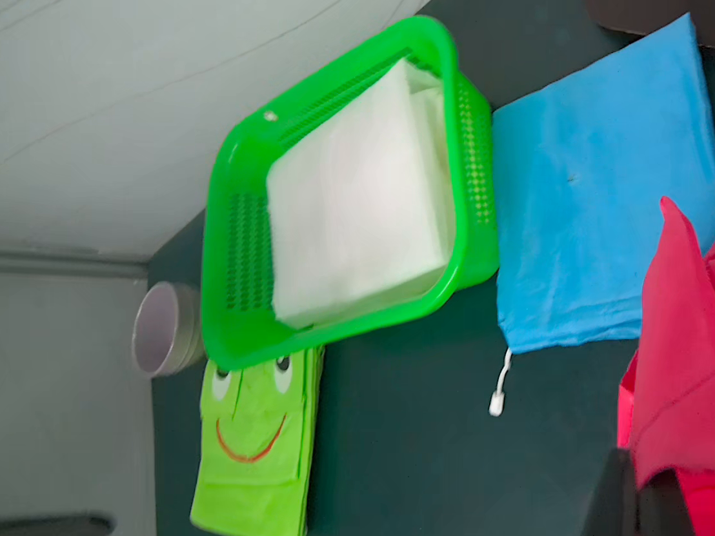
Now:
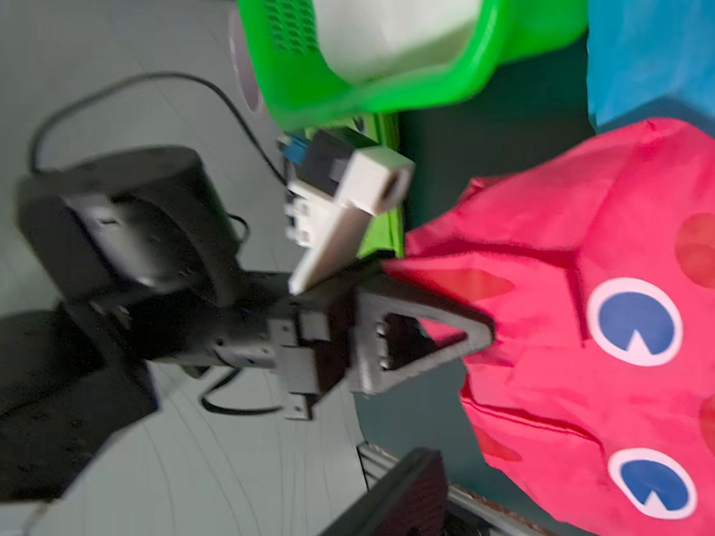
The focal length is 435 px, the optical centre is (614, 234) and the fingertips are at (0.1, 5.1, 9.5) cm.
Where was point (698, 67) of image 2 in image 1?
[563, 282]
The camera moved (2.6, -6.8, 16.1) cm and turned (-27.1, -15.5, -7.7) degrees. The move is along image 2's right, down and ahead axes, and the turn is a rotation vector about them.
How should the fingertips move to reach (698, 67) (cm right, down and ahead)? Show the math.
In image 1: (563, 282)
Lens distortion: small
Without the rotation = (563, 282) rotated by (27.1, 15.5, 7.7) degrees = (692, 68)
Parallax in x = 692 - 698 = -6 px, too small to triangulate
Estimated depth ≈ 19.9 cm
Right of the camera ≈ 3.8 cm
Down from the camera ≈ -7.1 cm
Offset = (right, down, depth) - fingertips = (3.8, -7.1, 19.9) - (0.1, 5.1, 9.5) = (3.7, -12.2, 10.4) cm
Between the fingers? no
